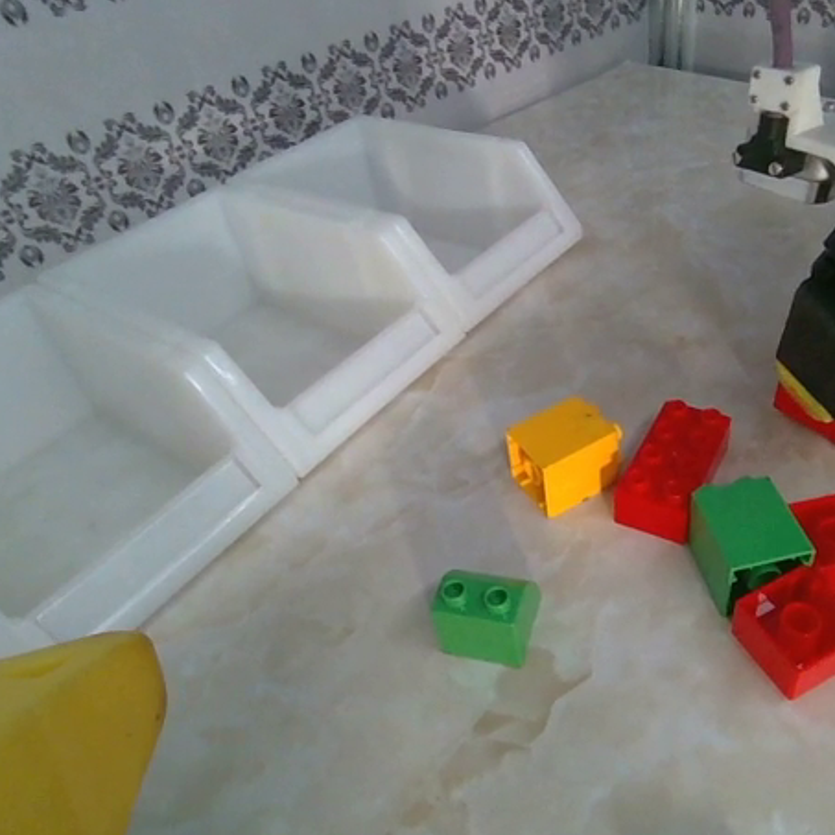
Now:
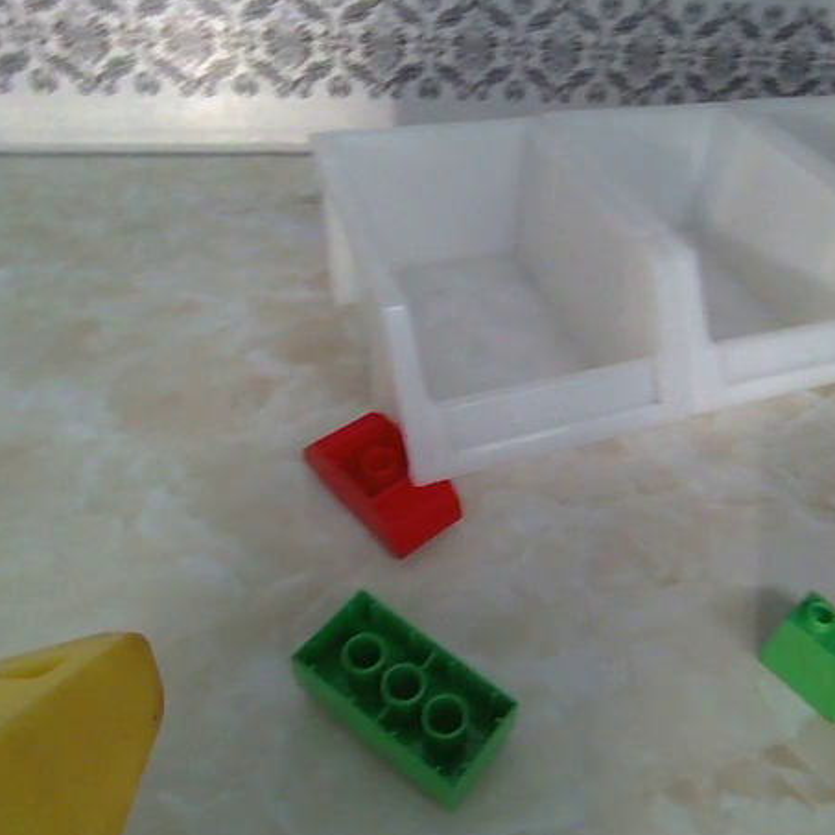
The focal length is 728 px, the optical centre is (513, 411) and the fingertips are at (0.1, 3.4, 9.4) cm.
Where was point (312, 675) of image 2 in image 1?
out of view
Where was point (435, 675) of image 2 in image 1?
out of view
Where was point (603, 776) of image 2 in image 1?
out of view
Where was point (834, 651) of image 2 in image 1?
[476, 614]
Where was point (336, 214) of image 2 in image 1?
out of view
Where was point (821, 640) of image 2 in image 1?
[464, 611]
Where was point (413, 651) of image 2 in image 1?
out of view
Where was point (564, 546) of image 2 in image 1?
[240, 661]
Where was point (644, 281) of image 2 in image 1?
[185, 390]
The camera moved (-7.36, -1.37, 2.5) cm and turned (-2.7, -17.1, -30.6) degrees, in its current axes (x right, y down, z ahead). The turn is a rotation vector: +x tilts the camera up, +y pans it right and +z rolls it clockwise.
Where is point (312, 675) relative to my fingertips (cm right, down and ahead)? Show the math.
In image 1: out of view, so can't triangulate
Estimated depth ≈ 21.3 cm
Right of the camera = (x − centre x) × depth ÷ focal length = (312 − 513) × 21.3 ÷ 728 = -5.9 cm
Down from the camera = (y − centre y) × depth ÷ focal length = (675 − 411) × 21.3 ÷ 728 = 7.7 cm
From the fingertips = (right, down, depth) − fingertips = (-5.9, 7.7, 21.3) − (0.1, 3.4, 9.4) = (-6.0, 4.3, 11.9) cm
Between the fingers? no
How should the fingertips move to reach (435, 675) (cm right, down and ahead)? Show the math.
In image 1: out of view, so can't triangulate
Estimated depth ≈ 22.4 cm
Right of the camera = (x − centre x) × depth ÷ focal length = (435 − 513) × 22.4 ÷ 728 = -2.4 cm
Down from the camera = (y − centre y) × depth ÷ focal length = (675 − 411) × 22.4 ÷ 728 = 8.1 cm
From the fingertips = (right, down, depth) − fingertips = (-2.4, 8.1, 22.4) − (0.1, 3.4, 9.4) = (-2.5, 4.7, 13.0) cm
Between the fingers? no
